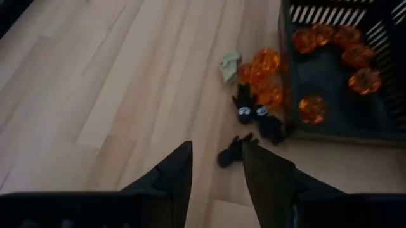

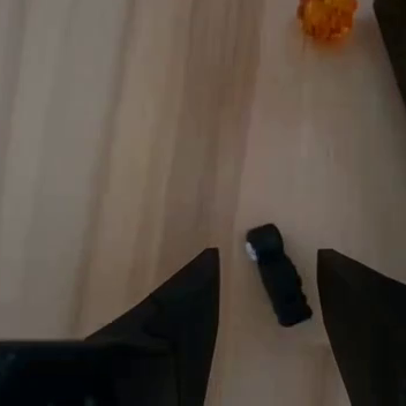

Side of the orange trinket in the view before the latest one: right.
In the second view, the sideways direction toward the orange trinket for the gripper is right.
